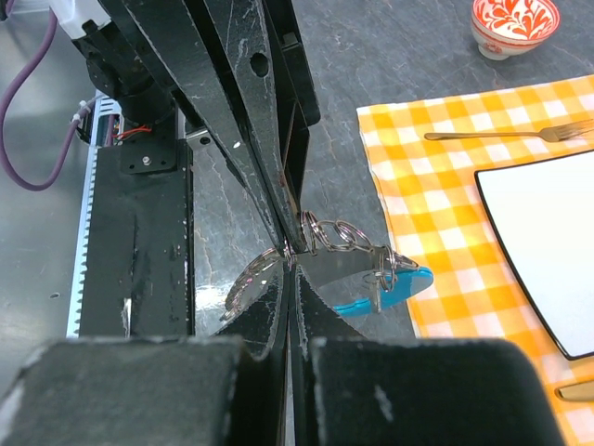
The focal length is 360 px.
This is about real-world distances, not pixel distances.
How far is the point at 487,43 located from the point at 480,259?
0.314 metres

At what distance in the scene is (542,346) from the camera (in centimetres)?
35.9

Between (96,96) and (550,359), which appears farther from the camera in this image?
(96,96)

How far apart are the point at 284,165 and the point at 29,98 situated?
21.23 inches

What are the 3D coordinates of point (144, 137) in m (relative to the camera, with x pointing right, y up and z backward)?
(-0.197, 0.113, -0.471)

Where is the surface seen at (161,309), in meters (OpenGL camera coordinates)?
(-0.142, -0.092, -0.386)

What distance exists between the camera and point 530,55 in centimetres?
53.7

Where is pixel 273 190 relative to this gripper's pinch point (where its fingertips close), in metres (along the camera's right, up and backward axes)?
(-0.008, 0.035, -0.008)

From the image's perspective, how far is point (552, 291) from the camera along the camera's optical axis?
0.371 metres

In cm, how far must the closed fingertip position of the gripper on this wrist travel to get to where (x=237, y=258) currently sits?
27.0

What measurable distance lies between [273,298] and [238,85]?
0.291ft

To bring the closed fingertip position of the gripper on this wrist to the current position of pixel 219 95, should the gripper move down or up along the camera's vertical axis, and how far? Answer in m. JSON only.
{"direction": "up", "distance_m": 0.073}

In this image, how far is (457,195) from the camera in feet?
1.417

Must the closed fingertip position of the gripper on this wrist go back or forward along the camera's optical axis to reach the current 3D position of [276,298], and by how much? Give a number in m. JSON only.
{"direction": "back", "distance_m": 0.041}

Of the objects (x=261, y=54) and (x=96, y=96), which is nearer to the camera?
(x=261, y=54)

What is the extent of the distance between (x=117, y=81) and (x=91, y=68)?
2.8 centimetres

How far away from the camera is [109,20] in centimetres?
35.2

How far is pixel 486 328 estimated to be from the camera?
367 millimetres

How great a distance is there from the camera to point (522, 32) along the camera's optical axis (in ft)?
1.721

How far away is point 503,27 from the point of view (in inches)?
21.13

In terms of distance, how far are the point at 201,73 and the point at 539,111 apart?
1.666 ft

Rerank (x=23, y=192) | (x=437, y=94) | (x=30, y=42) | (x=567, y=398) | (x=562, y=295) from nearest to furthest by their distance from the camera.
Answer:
(x=567, y=398), (x=562, y=295), (x=23, y=192), (x=437, y=94), (x=30, y=42)

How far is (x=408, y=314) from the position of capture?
380 millimetres

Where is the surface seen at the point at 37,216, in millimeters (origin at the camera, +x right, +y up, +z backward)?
(-313, 9, -436)

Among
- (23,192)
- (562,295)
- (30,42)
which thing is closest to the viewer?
(562,295)

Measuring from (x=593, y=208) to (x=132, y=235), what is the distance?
1.746 ft

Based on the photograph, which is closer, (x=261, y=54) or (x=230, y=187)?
(x=261, y=54)
